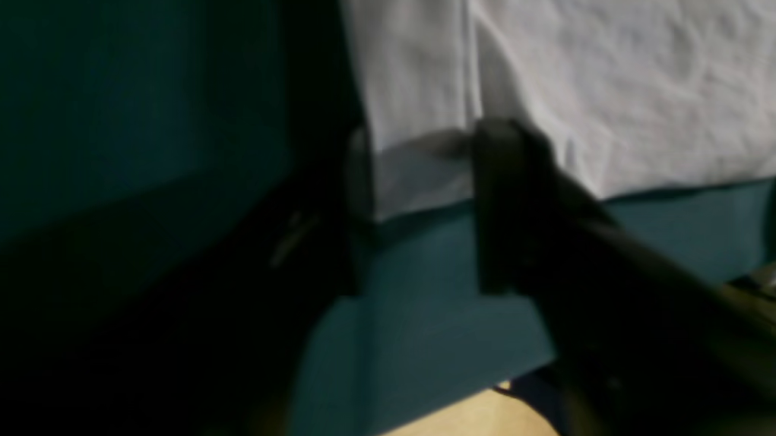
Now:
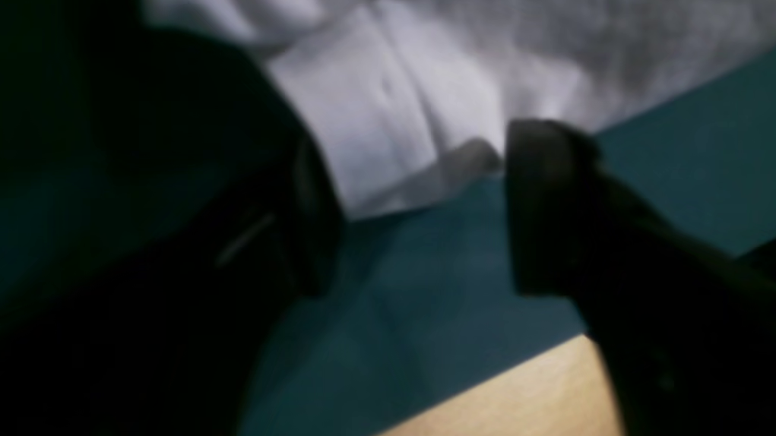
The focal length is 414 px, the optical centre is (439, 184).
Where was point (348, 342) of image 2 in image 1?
[416, 297]
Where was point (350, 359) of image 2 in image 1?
[414, 318]
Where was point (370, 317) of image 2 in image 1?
[441, 275]
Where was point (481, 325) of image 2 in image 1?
[524, 311]
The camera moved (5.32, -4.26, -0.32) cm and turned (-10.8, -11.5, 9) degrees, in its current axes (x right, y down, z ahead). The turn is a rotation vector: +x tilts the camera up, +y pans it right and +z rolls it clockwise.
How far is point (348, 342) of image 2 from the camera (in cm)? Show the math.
Same point in image 1: (416, 297)
Lens distortion: small
With the camera's turn undone = (416, 297) rotated by (10.8, 11.5, -9) degrees = (510, 213)
Shift in x = 510 - 348 = 162 px
Pixels from centre = 510 - 439 = 71 px
Depth = (focal length * move right - pixels from centre * move ahead) / shift = (414 * 5.32 - 71 * (-0.32)) / 162 = (2202.48 - (-22.72)) / 162 = 2225.2 / 162 = 13.7 cm
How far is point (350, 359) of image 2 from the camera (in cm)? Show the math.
Same point in image 1: (414, 318)
Lens distortion: small
With the camera's turn undone = (414, 318) rotated by (10.8, 11.5, -9) degrees = (511, 233)
Shift in x = 511 - 350 = 161 px
Pixels from centre = 511 - 439 = 72 px
Depth = (focal length * move right - pixels from centre * move ahead) / shift = (414 * 5.32 - 72 * (-0.32)) / 161 = (2202.48 - (-23.04)) / 161 = 2225.52 / 161 = 13.8 cm
